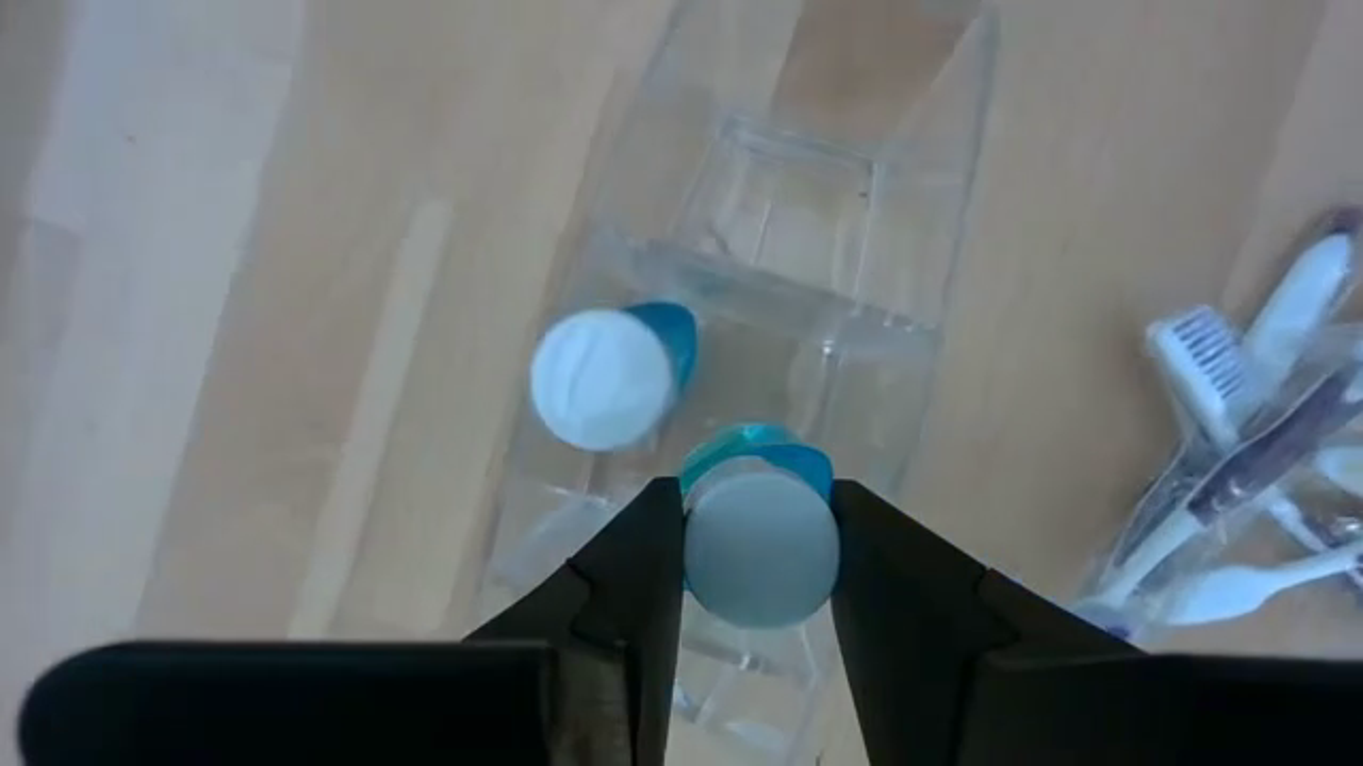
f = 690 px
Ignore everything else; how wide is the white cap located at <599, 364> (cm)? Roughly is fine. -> 2 cm
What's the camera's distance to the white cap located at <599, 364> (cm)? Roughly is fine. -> 11 cm
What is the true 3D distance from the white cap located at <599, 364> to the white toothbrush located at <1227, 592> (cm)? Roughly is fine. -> 18 cm
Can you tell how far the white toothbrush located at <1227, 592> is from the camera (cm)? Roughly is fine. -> 18 cm
